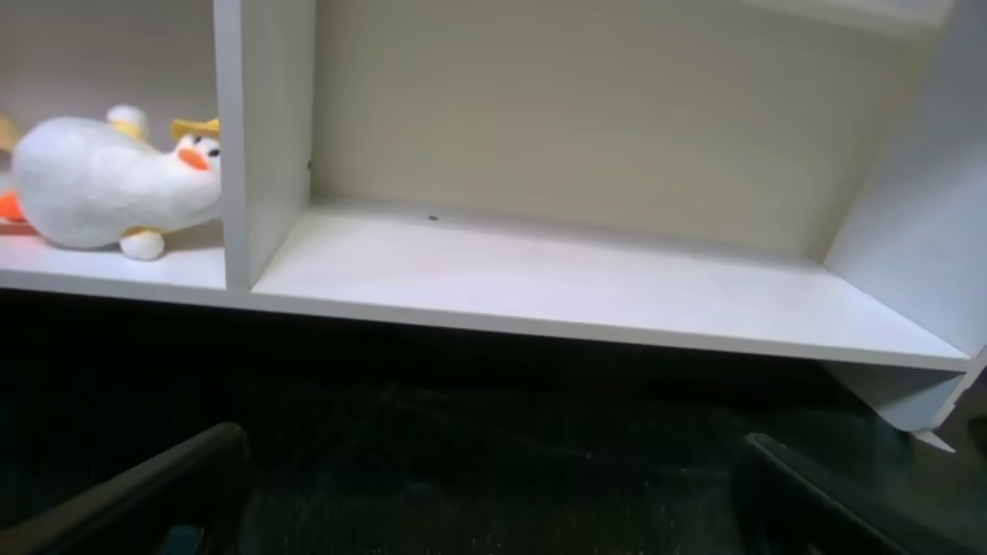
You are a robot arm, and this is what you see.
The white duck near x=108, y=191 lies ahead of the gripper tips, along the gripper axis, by 0.205 m.
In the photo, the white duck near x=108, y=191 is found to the left of the gripper.
